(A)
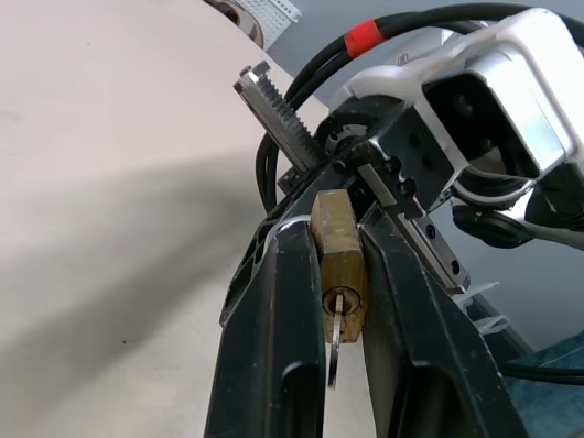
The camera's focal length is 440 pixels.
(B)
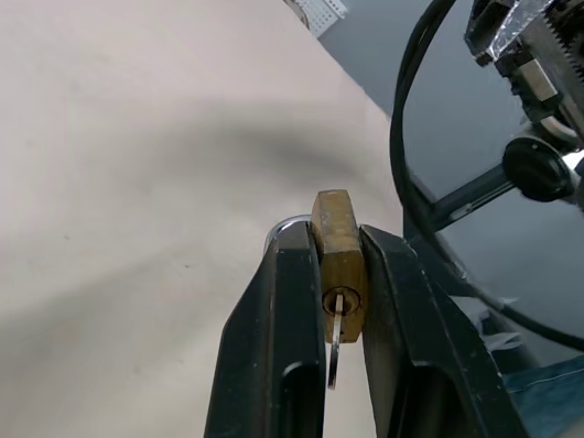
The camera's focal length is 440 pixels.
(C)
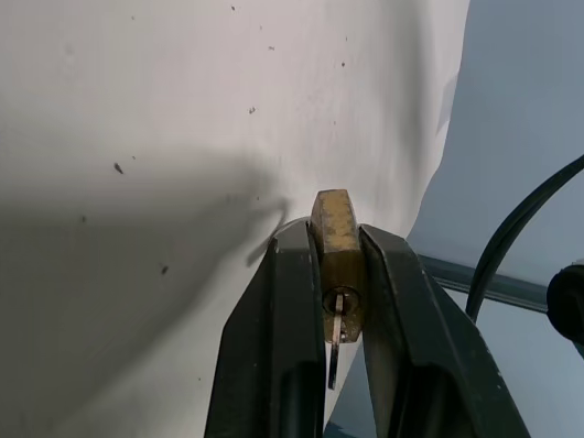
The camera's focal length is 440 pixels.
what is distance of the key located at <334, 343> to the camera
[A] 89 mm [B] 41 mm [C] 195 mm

A

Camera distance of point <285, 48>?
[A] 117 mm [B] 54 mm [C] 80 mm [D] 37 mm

A

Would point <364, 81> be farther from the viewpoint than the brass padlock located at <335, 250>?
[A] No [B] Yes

B

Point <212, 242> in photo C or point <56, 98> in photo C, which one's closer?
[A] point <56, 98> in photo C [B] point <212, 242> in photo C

A

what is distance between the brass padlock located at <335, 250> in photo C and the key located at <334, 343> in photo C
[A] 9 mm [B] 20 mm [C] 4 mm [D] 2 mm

B

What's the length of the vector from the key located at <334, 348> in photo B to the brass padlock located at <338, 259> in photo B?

17 mm

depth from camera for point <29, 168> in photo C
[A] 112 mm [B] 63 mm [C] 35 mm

B

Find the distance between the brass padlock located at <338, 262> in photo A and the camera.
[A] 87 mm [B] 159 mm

A

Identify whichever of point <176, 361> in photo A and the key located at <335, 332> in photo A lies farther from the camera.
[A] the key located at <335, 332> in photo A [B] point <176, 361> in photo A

B

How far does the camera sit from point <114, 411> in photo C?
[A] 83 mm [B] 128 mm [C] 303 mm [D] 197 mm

A

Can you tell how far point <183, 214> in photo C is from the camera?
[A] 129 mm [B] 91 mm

B

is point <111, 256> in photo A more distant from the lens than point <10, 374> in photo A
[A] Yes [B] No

A

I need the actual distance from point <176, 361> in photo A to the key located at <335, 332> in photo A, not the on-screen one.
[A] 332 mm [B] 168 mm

B

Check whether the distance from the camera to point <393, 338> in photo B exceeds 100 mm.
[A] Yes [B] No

B

